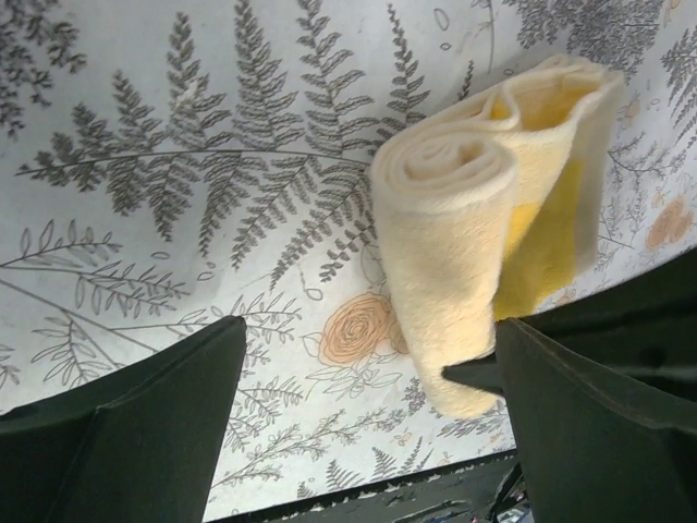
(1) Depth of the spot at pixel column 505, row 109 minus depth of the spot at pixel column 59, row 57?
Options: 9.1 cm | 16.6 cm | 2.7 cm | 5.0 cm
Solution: 5.0 cm
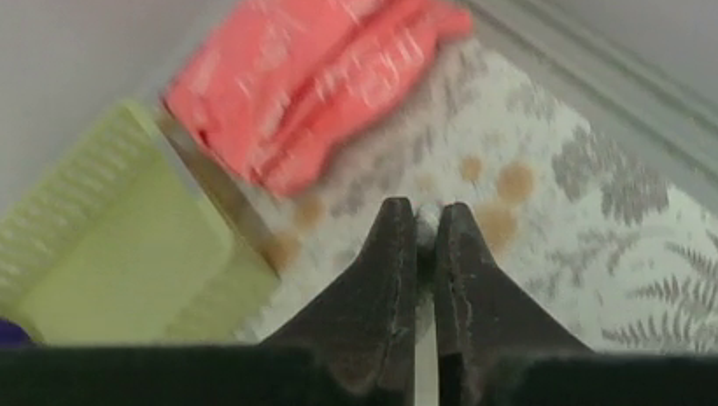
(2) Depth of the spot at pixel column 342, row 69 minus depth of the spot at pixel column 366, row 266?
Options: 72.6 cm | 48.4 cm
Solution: 48.4 cm
